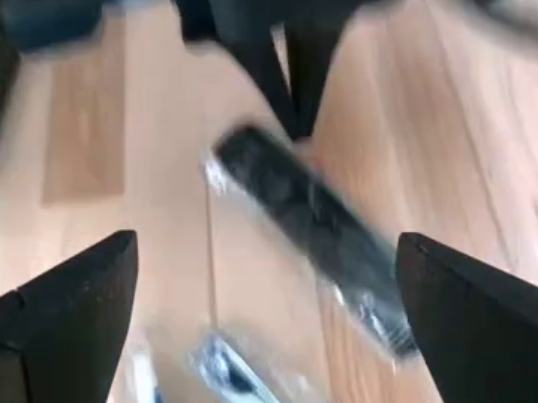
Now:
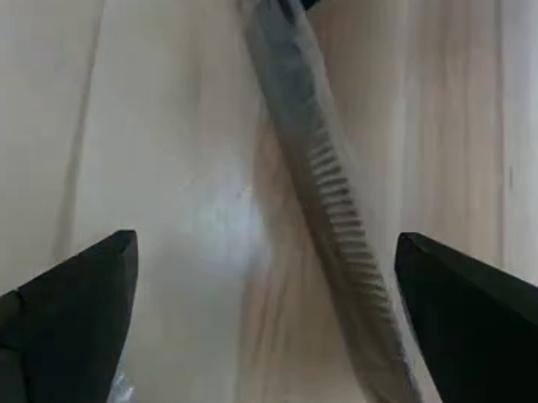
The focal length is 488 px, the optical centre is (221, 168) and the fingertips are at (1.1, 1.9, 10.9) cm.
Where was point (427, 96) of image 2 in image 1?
[410, 145]
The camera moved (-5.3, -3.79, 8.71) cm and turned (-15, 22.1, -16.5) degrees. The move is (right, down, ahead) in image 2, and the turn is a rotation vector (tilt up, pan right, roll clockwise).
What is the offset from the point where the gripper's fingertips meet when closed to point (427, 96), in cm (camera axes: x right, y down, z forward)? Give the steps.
In image 1: (410, 145)
Lens distortion: small
With the camera's turn undone = (410, 145) rotated by (15, -22.1, 16.5) degrees = (235, 46)
Parallax in x = 235 − 427 = -192 px
Pixels from centre = 235 − 221 = 14 px
Depth = (focal length × move right − pixels from centre × move ahead) / parallax = (488 × (-5.3) − 14 × 8.71) / (-192) = (-2586.4 − 121.94) / (-192) = -2708.34 / (-192) = 14.1 cm
Right of the camera = (x − centre x) × depth / focal length = (427 − 221) × 14.1 / 488 = 6.0 cm
Down from the camera = (y − centre y) × depth / focal length = (96 − 168) × 14.1 / 488 = -2.1 cm
From the fingertips = (right, down, depth) − fingertips = (6.0, -2.1, 14.1) − (1.1, 1.9, 10.9) = (4.9, -4.0, 3.2) cm
If I closed now, would that point be between the fingertips? no
